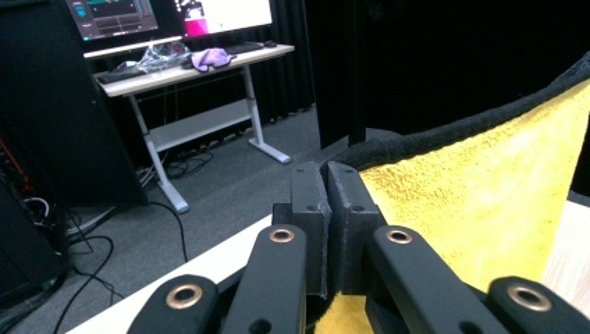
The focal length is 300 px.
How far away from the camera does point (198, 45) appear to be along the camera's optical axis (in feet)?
6.605

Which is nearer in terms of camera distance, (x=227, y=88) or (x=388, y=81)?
(x=388, y=81)

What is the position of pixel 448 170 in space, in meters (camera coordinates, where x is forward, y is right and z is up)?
(0.160, 0.081, -0.002)

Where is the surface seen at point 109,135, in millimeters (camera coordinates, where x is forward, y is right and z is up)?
(1524, -944, 161)

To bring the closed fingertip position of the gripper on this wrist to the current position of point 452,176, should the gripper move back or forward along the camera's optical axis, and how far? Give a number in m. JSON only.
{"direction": "forward", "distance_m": 0.047}

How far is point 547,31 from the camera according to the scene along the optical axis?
0.854 m

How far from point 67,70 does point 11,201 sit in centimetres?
60.6

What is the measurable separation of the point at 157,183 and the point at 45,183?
663 millimetres

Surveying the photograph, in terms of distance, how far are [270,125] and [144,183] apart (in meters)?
1.271

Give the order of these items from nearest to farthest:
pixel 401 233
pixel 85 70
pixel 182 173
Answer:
pixel 401 233
pixel 85 70
pixel 182 173

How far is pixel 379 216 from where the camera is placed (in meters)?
0.078

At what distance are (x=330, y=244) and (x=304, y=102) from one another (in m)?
3.156

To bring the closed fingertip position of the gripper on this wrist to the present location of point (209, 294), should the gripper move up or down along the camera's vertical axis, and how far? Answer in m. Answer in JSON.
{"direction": "down", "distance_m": 0.017}

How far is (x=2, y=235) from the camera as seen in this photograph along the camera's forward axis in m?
1.214

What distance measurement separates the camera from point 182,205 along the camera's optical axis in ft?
6.221

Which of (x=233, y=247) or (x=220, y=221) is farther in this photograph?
(x=220, y=221)

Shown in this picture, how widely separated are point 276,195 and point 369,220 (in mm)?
1873

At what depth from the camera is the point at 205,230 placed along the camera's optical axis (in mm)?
1729

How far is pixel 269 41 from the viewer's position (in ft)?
8.102

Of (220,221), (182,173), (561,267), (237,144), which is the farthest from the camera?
(237,144)

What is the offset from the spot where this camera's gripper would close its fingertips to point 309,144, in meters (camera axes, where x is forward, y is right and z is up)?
(2.404, 0.110, 0.201)

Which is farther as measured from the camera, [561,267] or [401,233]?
[561,267]

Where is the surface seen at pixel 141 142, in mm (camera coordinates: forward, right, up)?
(2103, -1076, 172)

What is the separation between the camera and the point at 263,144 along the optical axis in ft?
8.096

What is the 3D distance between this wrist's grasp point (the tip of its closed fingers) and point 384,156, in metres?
0.047

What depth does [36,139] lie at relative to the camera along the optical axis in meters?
1.605

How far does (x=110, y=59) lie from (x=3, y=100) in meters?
0.534
